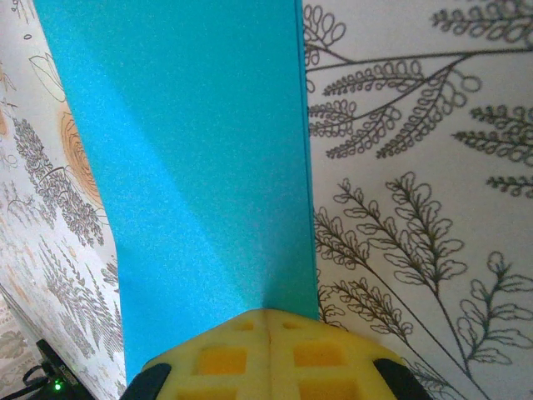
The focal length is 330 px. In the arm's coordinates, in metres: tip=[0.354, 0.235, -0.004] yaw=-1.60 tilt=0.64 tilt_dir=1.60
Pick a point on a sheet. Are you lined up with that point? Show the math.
Sheet: at (200, 166)
Going straight down, the gripper lands at: (273, 323)
Error right in the picture ≈ -0.021 m
Error up in the picture ≈ 0.044 m
Picture right, in the arm's axes = (cos(yaw), sin(yaw)) = (cos(-1.60), sin(-1.60)) = (-0.029, -1.000)
Picture up, in the arm's axes = (-sin(yaw), cos(yaw)) = (1.000, -0.029)
Move = error right × picture right + error up × picture up = -0.021 × (-0.029, -1.000) + 0.044 × (1.000, -0.029) = (0.045, 0.020) m
New position = tip + move = (0.354, 0.235) + (0.045, 0.020) = (0.399, 0.255) m
Length of the move = √(0.045² + 0.020²) = 0.049 m
Lined up (within 0.02 m)? 0.049 ≥ 0.02, so no
